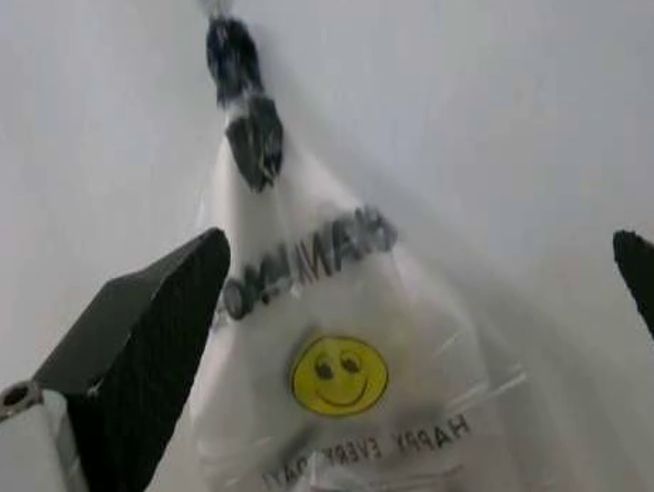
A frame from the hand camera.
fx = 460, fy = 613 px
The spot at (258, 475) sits 47 cm from the camera.
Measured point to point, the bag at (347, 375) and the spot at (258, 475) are 13 cm apart.
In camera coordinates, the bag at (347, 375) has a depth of 43 cm.
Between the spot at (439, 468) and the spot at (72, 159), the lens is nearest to the spot at (439, 468).
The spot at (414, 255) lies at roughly 38 cm from the camera.
